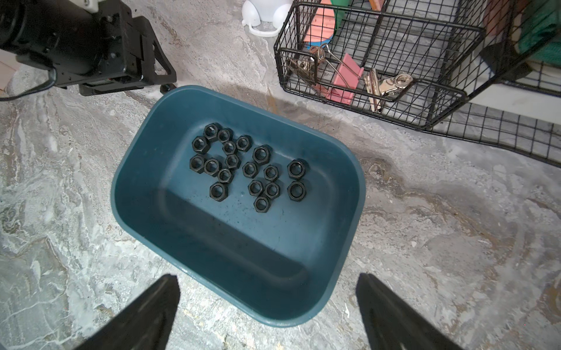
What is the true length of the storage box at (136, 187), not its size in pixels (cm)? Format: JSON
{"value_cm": 24.6}
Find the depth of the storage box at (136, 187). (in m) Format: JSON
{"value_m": 0.237}
